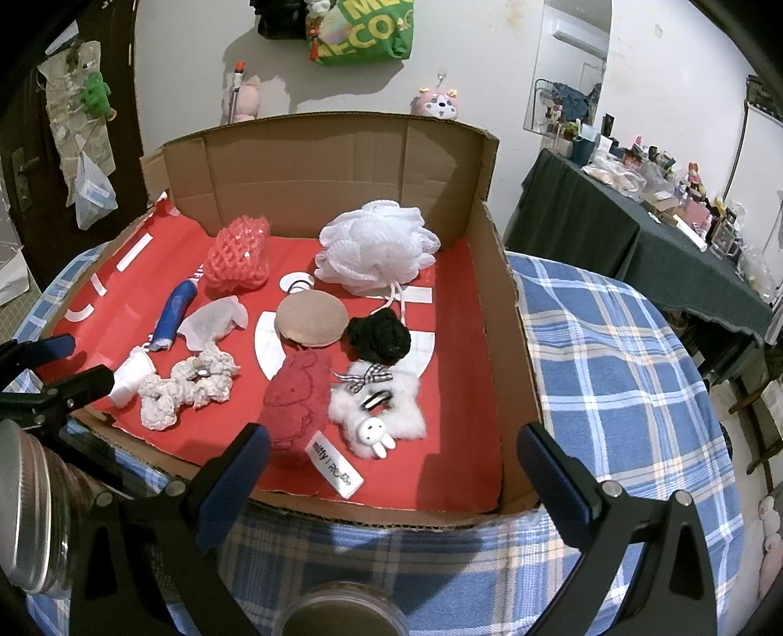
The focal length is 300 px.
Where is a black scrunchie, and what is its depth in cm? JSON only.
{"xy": [379, 338], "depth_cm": 18.9}
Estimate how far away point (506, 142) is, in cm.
89.8
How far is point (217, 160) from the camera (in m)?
0.235
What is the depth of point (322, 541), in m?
0.128
